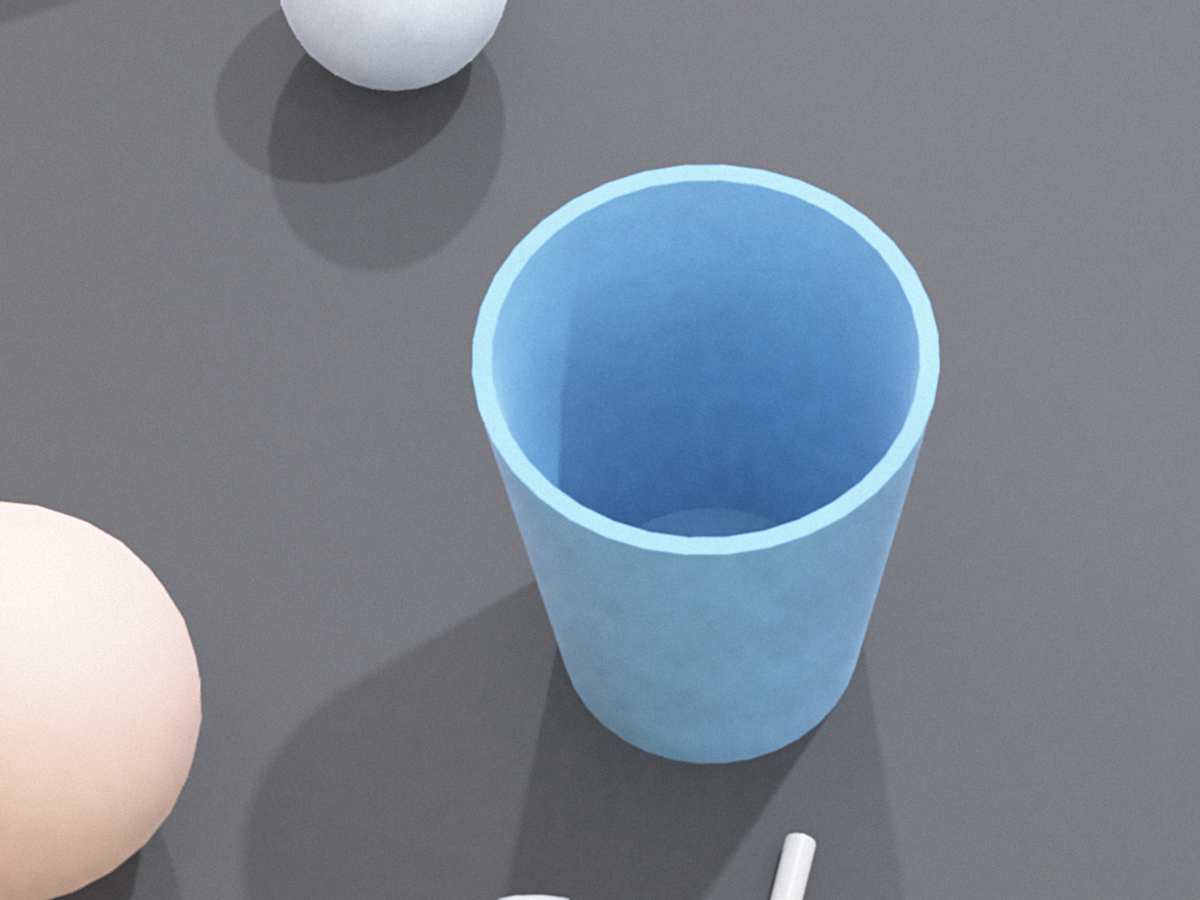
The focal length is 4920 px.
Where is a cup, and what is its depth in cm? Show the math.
Pixel: (707, 425)
Edges: (476, 393), (898, 518)
Apparent size = sqrt((898 - 476)^2 + (518 - 393)^2) = 440 px
Real size ≈ 7.1 cm
Depth = focal length * real size / apparent size = 4920 * 7.1 / 440 = 79.4 cm
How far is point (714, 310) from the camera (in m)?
0.826
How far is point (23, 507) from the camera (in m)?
0.811
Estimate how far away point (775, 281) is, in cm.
81.7
